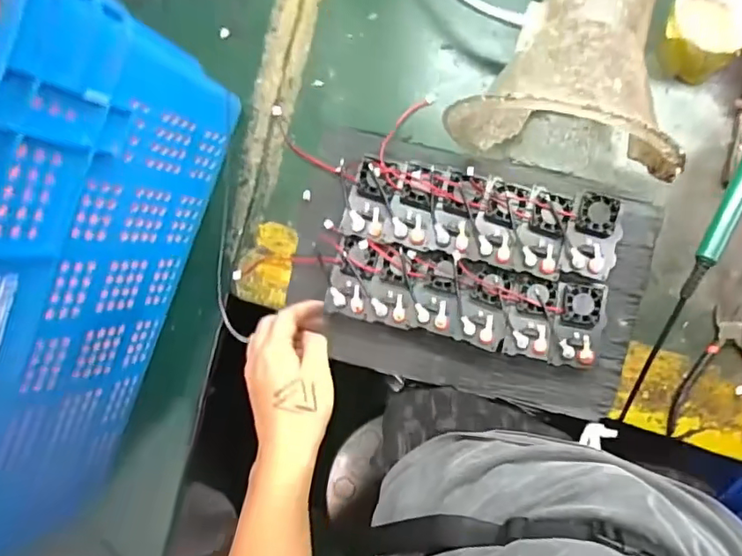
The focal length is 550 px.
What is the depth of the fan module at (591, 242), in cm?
58.3
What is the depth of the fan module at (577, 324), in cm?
59.5
